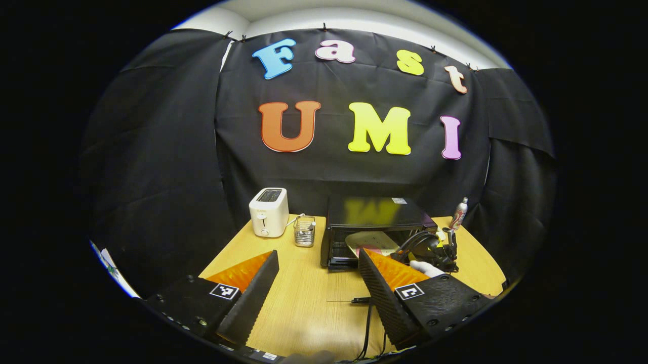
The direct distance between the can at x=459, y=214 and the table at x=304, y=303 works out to 82.0 cm.
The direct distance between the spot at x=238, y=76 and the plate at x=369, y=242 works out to 116.8 cm.
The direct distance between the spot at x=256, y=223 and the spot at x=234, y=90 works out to 82.8 cm.
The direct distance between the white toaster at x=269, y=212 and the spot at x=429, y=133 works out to 96.4 cm.
